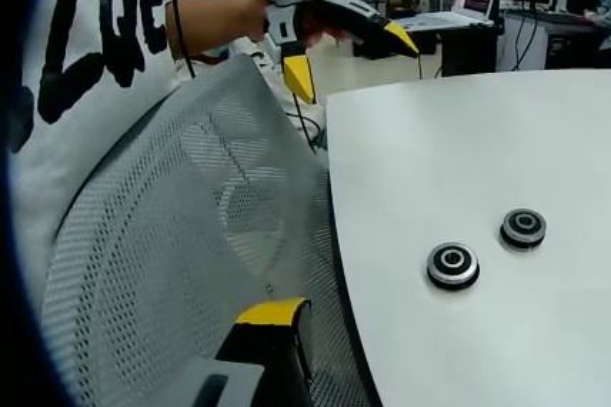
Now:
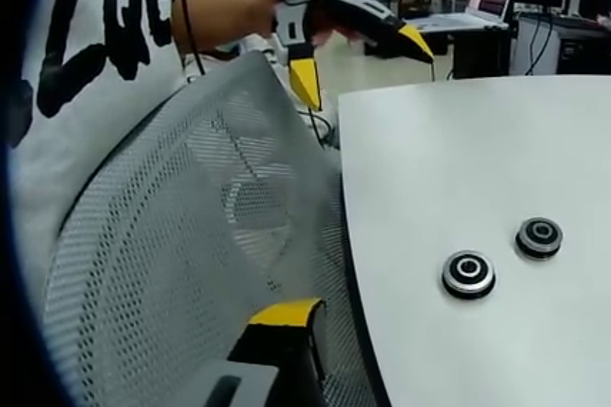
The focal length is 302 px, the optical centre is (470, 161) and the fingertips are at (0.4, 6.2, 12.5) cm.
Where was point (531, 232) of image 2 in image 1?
[514, 223]
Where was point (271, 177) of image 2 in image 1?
[263, 180]
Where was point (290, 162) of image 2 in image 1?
[280, 165]
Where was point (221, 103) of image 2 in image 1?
[212, 106]
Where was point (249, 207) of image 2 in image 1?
[240, 209]
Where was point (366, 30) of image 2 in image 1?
[353, 29]
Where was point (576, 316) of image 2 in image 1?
[562, 306]
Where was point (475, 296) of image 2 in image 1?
[459, 287]
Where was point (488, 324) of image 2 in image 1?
[475, 316]
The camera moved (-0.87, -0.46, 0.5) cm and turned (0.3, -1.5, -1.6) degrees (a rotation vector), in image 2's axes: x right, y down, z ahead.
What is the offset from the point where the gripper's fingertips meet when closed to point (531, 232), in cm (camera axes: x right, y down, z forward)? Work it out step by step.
Same point in image 1: (514, 223)
Lens distortion: small
Without the rotation = (514, 223) rotated by (-0.3, 1.5, 1.6) degrees = (520, 226)
Disparity in x = 520 - 531 = -11 px
Pixels from centre = 520 - 470 = 50 px
Depth = (focal length * move right - pixels from centre * move ahead) / disparity = (302 * (-0.87) - 50 * 0.5) / (-11) = (-262.74 - 25) / (-11) = -287.74 / (-11) = 26.2 cm
Right of the camera ≈ 5.5 cm
Down from the camera ≈ 6.3 cm
From the fingertips = (right, down, depth) - fingertips = (5.5, 6.3, 26.2) - (0.4, 6.2, 12.5) = (5.1, 0.1, 13.7) cm
Between the fingers? no
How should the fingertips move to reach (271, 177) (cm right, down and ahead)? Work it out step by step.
Same point in image 1: (263, 180)
Lens distortion: too large to triangulate
Depth by eye ≈ 23.8 cm
Right of the camera ≈ -18.5 cm
Down from the camera ≈ 1.5 cm
From the fingertips = (right, down, depth) - fingertips = (-18.5, 1.5, 23.8) - (0.4, 6.2, 12.5) = (-18.9, -4.7, 11.3) cm
Between the fingers? no
